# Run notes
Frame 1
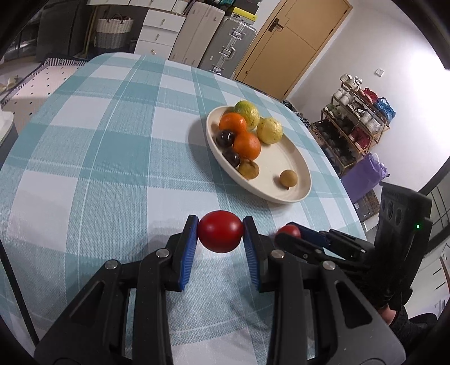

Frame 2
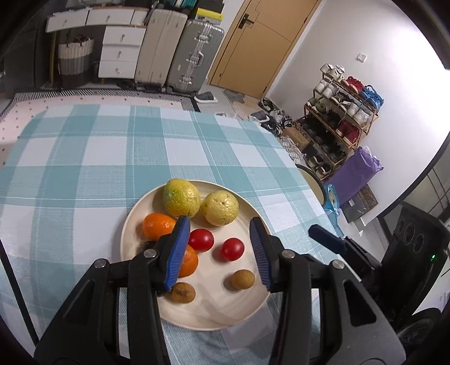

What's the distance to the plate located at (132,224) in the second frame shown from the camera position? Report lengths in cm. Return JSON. {"value_cm": 19.5}
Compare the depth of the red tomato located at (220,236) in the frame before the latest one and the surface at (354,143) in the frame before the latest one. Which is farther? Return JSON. {"value": "surface at (354,143) in the frame before the latest one"}
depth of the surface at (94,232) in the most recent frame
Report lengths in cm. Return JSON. {"value_cm": 17.8}
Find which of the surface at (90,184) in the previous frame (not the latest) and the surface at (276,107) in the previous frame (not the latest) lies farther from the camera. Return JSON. {"value": "surface at (276,107) in the previous frame (not the latest)"}
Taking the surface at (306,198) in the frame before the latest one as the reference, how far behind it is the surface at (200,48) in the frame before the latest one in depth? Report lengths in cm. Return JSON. {"value_cm": 103.3}
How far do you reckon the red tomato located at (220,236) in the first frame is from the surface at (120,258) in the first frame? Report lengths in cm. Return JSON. {"value_cm": 9.8}
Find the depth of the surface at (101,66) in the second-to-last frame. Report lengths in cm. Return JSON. {"value_cm": 28.6}
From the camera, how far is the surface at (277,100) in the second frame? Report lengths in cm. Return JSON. {"value_cm": 251.3}
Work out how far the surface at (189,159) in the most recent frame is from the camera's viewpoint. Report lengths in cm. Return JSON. {"value_cm": 35.1}
